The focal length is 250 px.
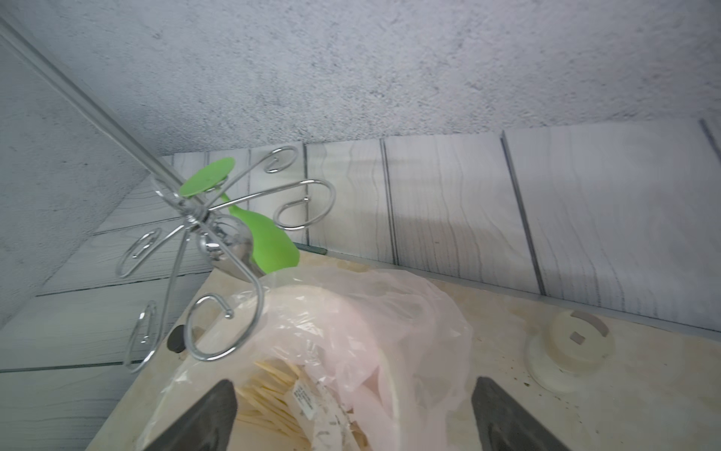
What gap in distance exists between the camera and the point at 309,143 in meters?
0.359

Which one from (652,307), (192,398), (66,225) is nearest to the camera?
(192,398)

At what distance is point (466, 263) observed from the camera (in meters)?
0.379

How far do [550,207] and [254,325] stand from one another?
0.292m

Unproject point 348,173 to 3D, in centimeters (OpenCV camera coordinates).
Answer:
(-1.1, -8.8, 36.3)

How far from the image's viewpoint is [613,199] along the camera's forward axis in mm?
225

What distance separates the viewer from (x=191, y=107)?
40.6 cm

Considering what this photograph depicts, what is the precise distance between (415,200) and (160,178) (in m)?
0.566

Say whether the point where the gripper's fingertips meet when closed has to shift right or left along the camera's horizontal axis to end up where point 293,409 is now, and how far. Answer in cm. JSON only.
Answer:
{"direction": "left", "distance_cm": 6.0}

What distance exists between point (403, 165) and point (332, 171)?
11.2 cm

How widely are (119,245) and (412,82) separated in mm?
634

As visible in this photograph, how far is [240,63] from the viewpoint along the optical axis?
30.7 cm

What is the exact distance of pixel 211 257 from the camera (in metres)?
0.231

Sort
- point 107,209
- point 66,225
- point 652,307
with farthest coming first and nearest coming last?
point 107,209
point 66,225
point 652,307

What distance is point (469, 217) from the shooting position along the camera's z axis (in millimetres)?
318

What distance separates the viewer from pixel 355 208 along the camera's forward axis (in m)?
0.402

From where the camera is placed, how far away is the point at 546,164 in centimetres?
23.2

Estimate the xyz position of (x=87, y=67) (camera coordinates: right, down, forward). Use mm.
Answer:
(-438, -263, 413)

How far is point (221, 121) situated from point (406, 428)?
456 millimetres

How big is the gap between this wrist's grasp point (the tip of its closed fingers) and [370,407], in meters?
0.095

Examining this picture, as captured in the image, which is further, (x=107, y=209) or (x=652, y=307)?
(x=107, y=209)

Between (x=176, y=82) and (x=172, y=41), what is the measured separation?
2.64 inches

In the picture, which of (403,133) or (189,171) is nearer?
(403,133)

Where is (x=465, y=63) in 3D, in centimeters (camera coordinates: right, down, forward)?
(8.7, -13.1, 20.1)

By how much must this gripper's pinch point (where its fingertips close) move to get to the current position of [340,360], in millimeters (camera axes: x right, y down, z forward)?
(-12, 35, 97)

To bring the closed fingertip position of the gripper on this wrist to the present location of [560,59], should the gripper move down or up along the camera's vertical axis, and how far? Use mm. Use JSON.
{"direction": "up", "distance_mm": 167}

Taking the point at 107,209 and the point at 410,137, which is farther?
the point at 107,209
